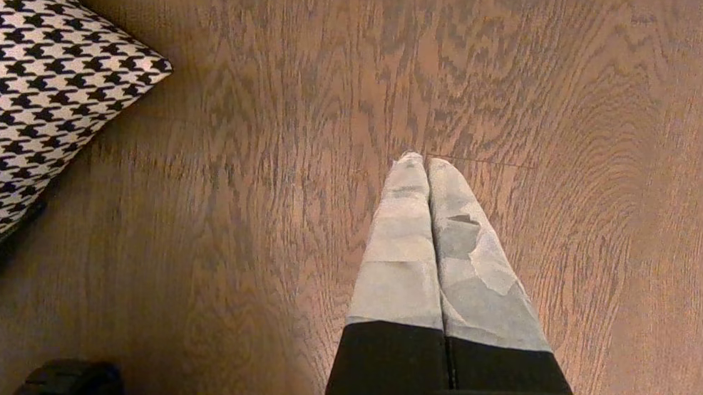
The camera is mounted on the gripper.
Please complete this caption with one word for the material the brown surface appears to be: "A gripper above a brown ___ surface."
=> Wood
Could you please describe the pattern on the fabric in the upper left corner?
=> Black and white houndstooth
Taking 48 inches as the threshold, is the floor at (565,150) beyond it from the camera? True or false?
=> false
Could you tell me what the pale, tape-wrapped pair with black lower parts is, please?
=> The gripper's fingers
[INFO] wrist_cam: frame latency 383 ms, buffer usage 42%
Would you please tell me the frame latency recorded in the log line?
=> The frame latency recorded is 383 ms.
